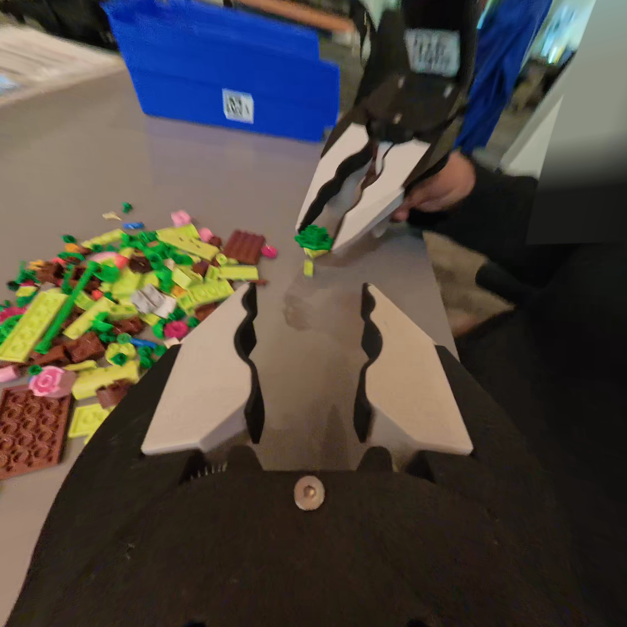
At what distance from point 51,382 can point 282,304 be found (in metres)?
0.150

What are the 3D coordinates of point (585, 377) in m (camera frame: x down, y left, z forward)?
(0.044, -0.188, 0.182)

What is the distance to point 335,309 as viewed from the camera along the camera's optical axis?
0.235 metres

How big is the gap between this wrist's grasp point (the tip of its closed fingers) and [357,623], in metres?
0.130

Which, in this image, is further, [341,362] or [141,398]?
[341,362]

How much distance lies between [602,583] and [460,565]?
18.2cm

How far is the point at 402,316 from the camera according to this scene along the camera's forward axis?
0.350 ft

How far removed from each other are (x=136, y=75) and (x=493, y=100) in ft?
6.545

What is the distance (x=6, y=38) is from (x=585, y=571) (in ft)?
3.074

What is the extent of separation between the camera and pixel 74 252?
0.214 metres

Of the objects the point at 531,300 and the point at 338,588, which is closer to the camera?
the point at 338,588

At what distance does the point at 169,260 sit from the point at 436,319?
24.2 centimetres

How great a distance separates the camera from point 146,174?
29.7 centimetres

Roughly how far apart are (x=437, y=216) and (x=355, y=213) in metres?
0.147

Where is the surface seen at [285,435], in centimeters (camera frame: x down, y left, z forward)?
(7.7, 1.7, 16.6)

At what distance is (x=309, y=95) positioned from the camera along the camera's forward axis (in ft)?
1.246

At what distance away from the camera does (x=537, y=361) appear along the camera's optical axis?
215mm

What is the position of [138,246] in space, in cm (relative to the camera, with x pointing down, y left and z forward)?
(-5.5, 14.3, 21.5)

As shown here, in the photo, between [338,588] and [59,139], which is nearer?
[338,588]

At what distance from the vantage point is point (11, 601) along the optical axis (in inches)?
4.27

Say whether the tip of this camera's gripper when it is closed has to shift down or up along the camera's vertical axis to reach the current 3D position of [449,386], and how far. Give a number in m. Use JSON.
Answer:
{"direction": "down", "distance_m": 0.036}

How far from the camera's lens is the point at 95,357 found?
16.6 centimetres

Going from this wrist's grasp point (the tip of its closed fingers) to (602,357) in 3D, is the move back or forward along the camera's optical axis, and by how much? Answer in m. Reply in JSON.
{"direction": "forward", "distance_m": 0.024}

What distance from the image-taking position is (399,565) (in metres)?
0.042

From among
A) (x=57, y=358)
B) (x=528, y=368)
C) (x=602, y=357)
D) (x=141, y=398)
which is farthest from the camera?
(x=528, y=368)

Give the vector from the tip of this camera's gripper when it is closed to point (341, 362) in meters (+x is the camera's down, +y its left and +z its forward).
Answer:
(0.053, -0.022, 0.051)

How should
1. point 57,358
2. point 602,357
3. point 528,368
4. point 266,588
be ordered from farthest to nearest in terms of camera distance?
point 528,368 > point 602,357 > point 57,358 > point 266,588
